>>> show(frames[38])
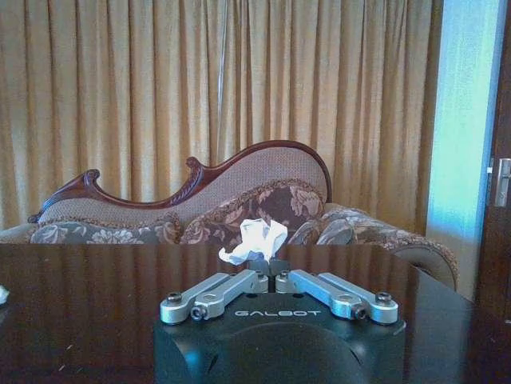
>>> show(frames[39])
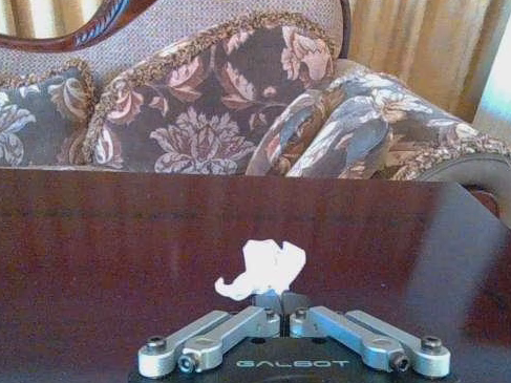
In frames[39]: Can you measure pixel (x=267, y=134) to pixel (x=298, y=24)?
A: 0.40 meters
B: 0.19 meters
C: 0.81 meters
A: 0.40 meters

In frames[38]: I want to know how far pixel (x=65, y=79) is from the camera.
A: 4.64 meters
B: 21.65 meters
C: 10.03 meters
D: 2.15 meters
D: 2.15 meters

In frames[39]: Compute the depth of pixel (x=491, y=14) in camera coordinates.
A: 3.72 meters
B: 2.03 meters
B: 2.03 meters

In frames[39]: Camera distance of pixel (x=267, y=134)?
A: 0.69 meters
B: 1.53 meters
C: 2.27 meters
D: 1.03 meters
D: 1.03 meters

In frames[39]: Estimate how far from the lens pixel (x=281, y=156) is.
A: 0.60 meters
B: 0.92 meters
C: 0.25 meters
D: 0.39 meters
B: 0.92 meters

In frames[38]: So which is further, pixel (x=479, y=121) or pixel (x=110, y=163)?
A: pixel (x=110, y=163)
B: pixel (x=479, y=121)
A: pixel (x=110, y=163)

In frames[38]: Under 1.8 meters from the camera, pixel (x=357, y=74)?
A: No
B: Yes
A: No

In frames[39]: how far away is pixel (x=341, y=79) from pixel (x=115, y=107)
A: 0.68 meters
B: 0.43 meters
A: 0.68 meters

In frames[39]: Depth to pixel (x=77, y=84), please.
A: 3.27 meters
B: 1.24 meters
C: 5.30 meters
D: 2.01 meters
B: 1.24 meters

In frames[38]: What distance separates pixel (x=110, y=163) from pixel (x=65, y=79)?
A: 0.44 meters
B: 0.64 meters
B: 0.64 meters

